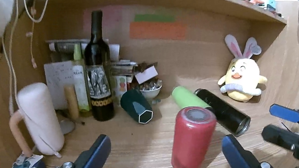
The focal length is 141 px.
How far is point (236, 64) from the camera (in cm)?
50.7
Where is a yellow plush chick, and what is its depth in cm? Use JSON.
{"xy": [242, 81], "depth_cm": 47.5}
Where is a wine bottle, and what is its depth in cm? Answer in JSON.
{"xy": [98, 77], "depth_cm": 31.3}
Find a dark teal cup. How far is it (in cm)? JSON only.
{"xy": [137, 110], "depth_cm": 35.6}
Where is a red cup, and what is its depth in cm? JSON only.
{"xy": [192, 140], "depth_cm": 18.3}
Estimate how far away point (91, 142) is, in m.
0.291
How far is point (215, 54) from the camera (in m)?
0.562
